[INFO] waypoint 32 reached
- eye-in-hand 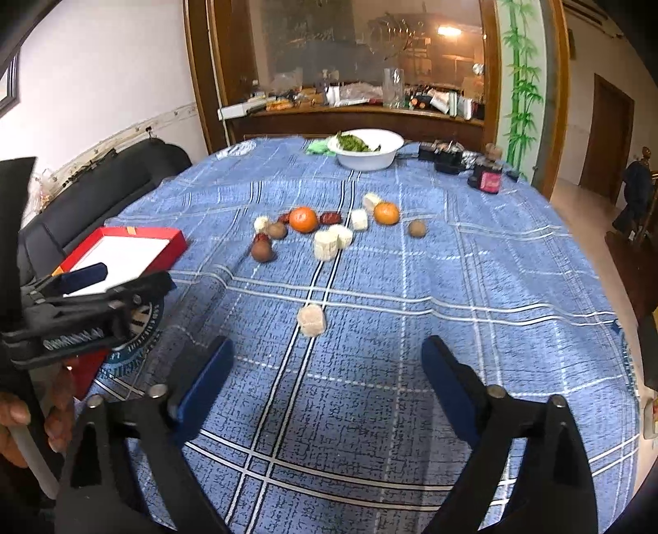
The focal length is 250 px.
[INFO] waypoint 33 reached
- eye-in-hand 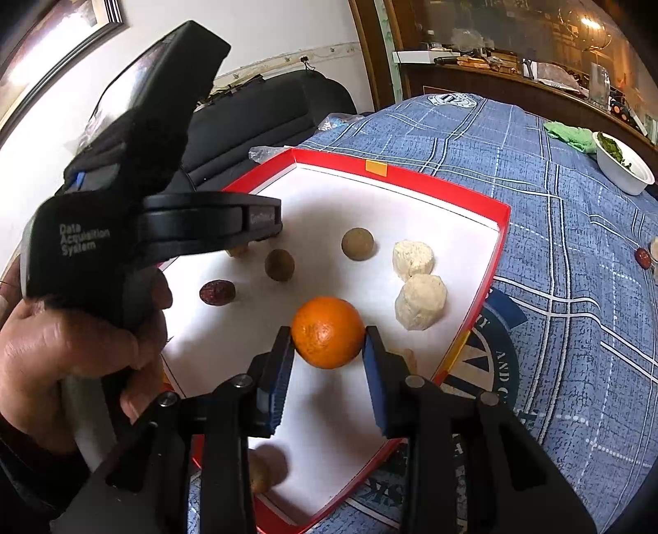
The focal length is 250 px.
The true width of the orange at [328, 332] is 3.0 cm.
